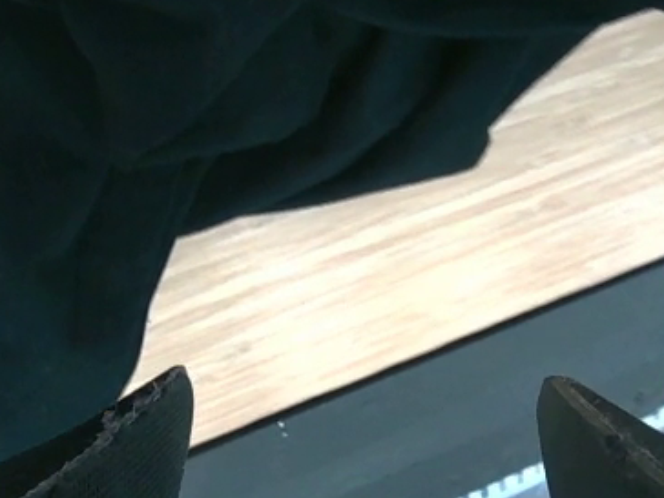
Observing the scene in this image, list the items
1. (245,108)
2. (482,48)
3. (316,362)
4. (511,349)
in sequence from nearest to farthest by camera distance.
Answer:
(245,108) < (482,48) < (316,362) < (511,349)

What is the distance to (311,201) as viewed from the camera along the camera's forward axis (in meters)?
0.228

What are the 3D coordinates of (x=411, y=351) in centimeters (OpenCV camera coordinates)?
(3.5, 4.5, 30.9)

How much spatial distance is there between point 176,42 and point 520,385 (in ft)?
0.840

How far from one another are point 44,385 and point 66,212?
0.156 ft

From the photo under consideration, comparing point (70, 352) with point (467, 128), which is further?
point (467, 128)

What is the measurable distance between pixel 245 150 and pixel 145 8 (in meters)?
0.077

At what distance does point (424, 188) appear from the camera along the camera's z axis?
0.266 m

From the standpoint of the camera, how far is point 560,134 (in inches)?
10.70

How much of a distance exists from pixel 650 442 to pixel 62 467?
0.266 ft

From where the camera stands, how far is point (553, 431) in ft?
0.434

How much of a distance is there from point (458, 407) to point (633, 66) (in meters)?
0.168

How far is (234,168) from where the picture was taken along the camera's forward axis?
215 mm

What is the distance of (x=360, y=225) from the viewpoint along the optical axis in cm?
26.6

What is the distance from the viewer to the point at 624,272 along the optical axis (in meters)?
0.327

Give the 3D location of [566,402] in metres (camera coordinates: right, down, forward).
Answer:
(0.042, 0.027, 0.124)

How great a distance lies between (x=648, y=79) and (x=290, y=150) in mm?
150

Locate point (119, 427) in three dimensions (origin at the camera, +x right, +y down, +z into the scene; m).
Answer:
(-0.032, 0.027, 0.110)

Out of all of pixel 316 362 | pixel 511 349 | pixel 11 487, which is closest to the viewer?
pixel 11 487

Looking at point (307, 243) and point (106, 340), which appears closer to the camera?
point (106, 340)

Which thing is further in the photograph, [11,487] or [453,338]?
[453,338]

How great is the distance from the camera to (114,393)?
21.2cm

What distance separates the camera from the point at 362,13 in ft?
0.617
